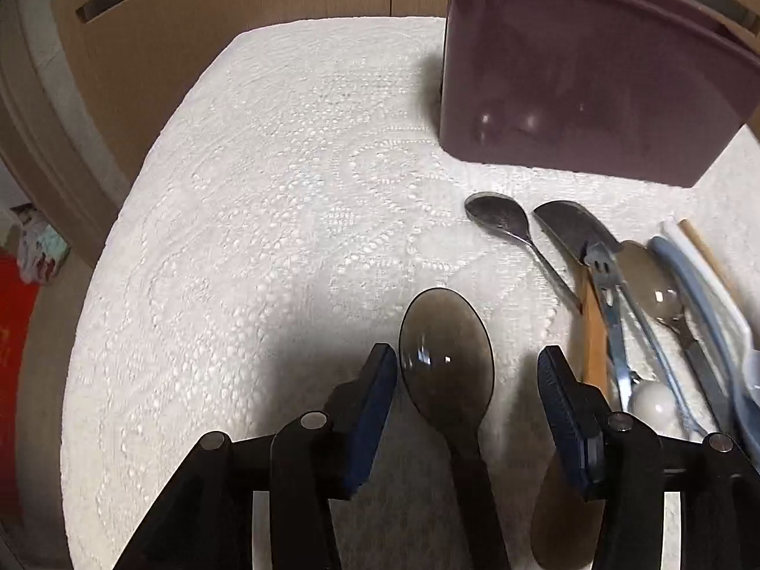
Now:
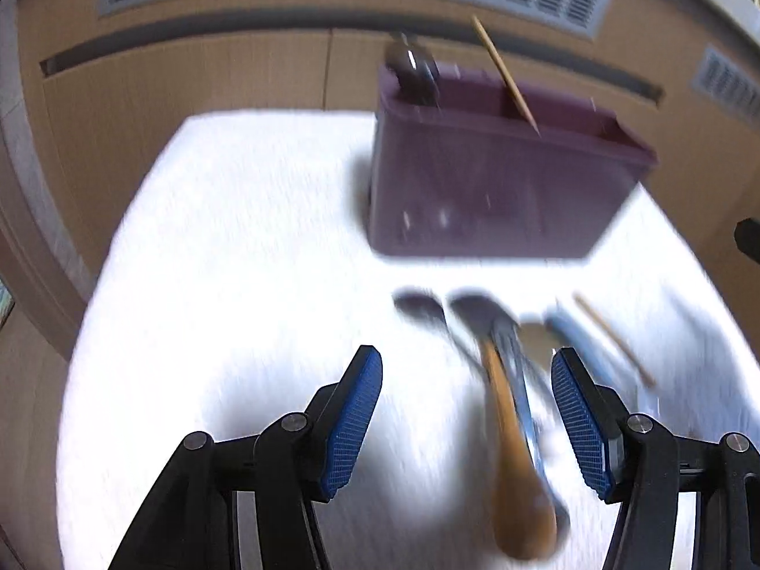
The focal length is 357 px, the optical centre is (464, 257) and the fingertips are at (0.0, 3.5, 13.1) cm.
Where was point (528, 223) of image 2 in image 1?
[628, 139]
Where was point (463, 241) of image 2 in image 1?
[551, 150]
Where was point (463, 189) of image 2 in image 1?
[552, 91]
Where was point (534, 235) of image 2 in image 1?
[634, 153]
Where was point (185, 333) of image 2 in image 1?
[216, 246]
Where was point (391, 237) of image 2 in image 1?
[465, 134]
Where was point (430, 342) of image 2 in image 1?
[510, 256]
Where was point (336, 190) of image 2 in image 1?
[401, 85]
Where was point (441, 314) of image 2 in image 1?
[524, 226]
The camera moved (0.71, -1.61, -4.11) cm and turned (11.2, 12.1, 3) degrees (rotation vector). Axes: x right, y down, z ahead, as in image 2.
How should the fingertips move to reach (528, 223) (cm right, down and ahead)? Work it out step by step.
Match in image 1: (628, 139)
Lens distortion: too large to triangulate
Depth ≈ 22.6 cm
Right of the camera = (x - centre x) · depth / focal length = (528 - 464) · 22.6 / 357 = 4.1 cm
Down from the camera = (y - centre y) · depth / focal length = (223 - 257) · 22.6 / 357 = -2.2 cm
Offset = (right, down, depth) - fingertips = (4.1, -2.2, 22.6) - (0.0, 3.5, 13.1) = (4.1, -5.7, 9.5) cm
Between the fingers? no
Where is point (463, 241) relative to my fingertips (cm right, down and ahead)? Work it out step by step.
Match in image 1: (551, 150)
Lens distortion: too large to triangulate
Depth ≈ 22.6 cm
Right of the camera = (x - centre x) · depth / focal length = (463 - 464) · 22.6 / 357 = -0.1 cm
Down from the camera = (y - centre y) · depth / focal length = (241 - 257) · 22.6 / 357 = -1.0 cm
Offset = (right, down, depth) - fingertips = (-0.1, -1.0, 22.6) - (0.0, 3.5, 13.1) = (-0.1, -4.5, 9.5) cm
Between the fingers? no
